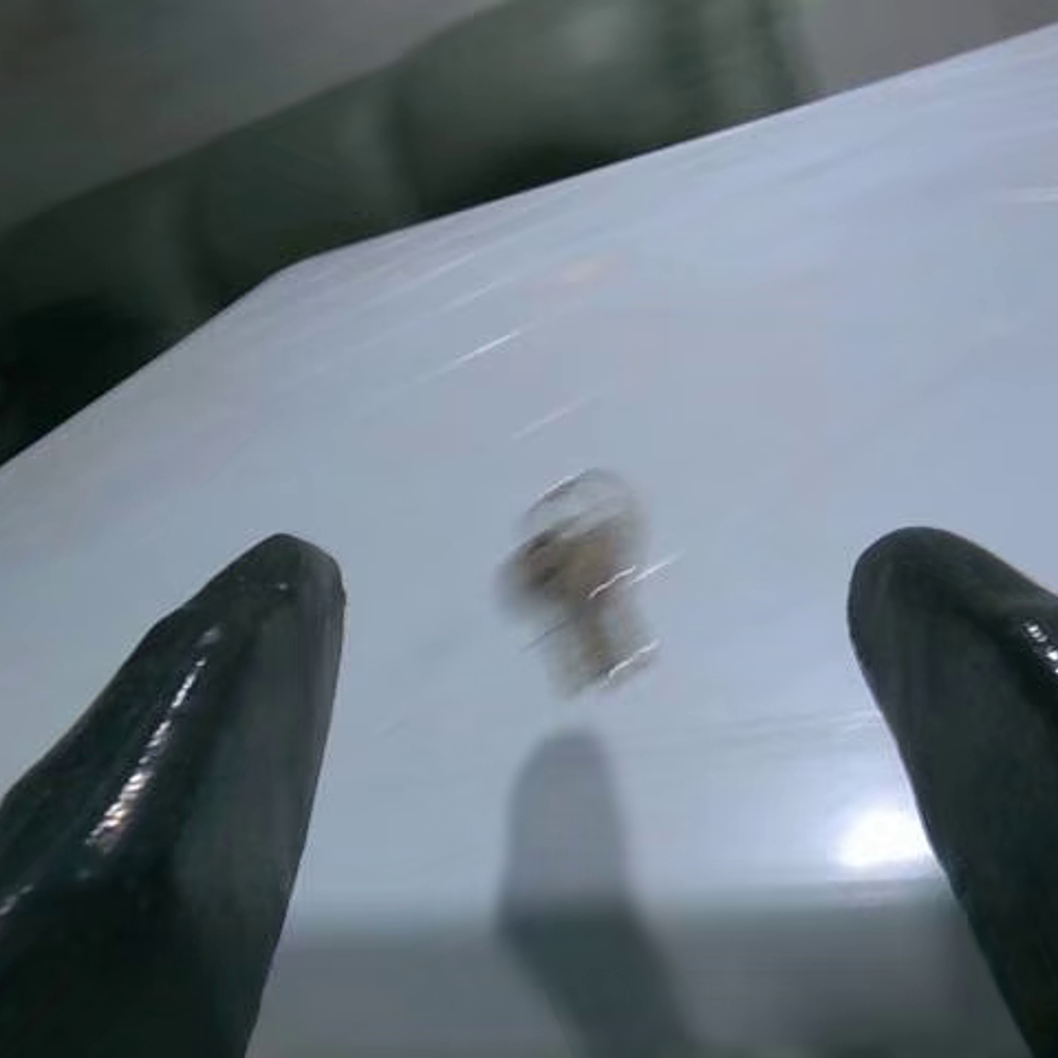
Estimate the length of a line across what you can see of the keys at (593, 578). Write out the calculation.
Physical span: about 3.0 cm
Endpoints: (528, 619), (642, 549)
Span in pixels = sqrt((642 - 528)^2 + (619 - 549)^2) = 134 px
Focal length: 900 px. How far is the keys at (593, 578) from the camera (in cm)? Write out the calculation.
Depth = focal length * physical span / span in pixels = 900 * 3.0 / 134 = 20.1 cm
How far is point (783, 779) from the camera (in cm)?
13.4
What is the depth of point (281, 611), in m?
0.082
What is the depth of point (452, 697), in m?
0.177
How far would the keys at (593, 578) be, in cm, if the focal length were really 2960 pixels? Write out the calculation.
Depth = focal length * physical span / span in pixels = 2960 * 3.0 / 134 = 66.3 cm
